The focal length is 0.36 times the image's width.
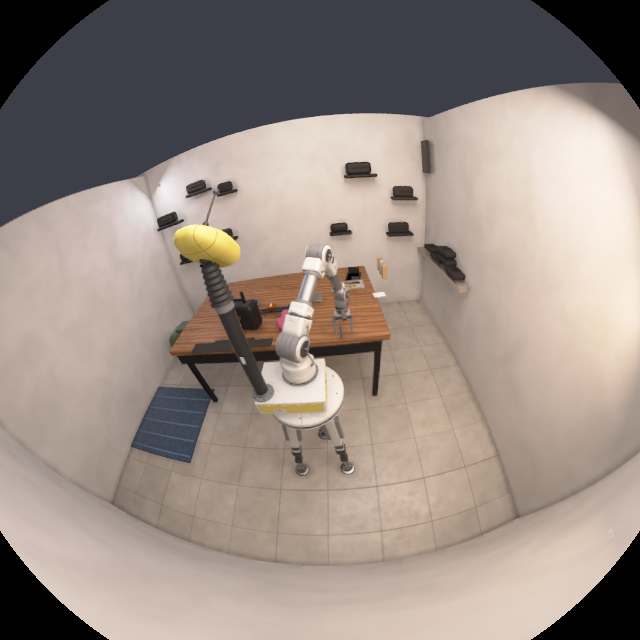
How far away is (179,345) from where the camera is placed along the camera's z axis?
4.908ft

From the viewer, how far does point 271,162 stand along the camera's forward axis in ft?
6.276

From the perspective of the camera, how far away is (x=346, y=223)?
7.407ft

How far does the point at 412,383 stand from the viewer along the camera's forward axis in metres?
1.839

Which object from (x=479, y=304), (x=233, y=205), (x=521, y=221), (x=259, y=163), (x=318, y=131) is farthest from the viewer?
(x=233, y=205)

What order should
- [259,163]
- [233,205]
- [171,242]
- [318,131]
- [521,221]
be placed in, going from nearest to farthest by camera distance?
1. [521,221]
2. [318,131]
3. [259,163]
4. [233,205]
5. [171,242]

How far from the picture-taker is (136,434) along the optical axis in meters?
1.576

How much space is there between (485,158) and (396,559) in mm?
2543

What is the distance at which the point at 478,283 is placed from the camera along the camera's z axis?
145.4 cm

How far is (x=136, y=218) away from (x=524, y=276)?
3437 millimetres

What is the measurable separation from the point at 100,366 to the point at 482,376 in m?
3.201

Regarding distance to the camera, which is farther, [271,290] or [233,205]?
[233,205]

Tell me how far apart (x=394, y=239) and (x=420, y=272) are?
0.563 meters

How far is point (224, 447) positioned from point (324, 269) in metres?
1.588

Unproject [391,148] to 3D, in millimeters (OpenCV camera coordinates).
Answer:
(720, -1726, 1801)

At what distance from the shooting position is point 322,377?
87.9cm

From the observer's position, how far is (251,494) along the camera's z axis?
4.008ft

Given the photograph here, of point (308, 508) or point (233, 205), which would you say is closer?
point (308, 508)

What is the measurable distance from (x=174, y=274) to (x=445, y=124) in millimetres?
3434

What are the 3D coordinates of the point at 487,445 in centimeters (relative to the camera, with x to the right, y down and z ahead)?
(124.5, 93.2, 121.9)

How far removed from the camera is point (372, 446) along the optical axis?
1448 mm

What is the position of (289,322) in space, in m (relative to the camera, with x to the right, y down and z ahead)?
(-0.107, 0.009, 0.803)

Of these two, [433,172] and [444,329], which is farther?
[444,329]
